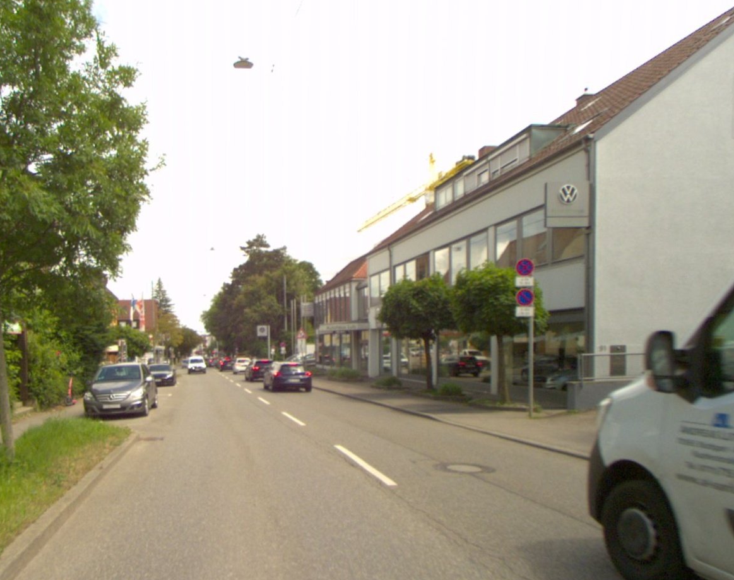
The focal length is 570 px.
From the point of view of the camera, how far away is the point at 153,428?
43.1 feet

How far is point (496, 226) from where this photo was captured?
2245cm

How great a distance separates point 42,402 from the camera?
16.6m

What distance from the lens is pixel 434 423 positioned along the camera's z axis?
46.7 ft

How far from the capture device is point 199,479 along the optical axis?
24.4ft

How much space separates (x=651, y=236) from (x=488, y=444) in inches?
366

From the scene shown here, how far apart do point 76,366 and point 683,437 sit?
75.6ft

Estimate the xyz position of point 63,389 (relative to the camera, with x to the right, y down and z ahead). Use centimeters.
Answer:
(-1071, 337, 1834)

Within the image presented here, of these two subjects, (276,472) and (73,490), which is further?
(276,472)

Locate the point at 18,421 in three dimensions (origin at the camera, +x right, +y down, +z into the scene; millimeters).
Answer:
(-9869, 3625, 14381)

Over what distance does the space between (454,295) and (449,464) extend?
8666 mm

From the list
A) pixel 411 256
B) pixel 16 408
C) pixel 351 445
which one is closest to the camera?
pixel 351 445

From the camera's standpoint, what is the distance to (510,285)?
51.0ft

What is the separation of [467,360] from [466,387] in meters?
14.0

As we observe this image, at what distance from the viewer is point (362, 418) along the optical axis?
14646 millimetres

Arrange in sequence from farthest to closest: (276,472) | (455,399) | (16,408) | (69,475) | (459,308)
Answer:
1. (455,399)
2. (459,308)
3. (16,408)
4. (276,472)
5. (69,475)

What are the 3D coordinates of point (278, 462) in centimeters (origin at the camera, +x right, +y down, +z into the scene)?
(-138, 263, 844)

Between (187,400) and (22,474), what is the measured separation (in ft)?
51.7

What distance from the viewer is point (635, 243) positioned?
17.5 meters

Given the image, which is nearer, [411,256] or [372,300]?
[411,256]

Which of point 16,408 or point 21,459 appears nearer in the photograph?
point 21,459

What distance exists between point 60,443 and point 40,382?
937 centimetres

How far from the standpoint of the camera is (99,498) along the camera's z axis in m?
6.23
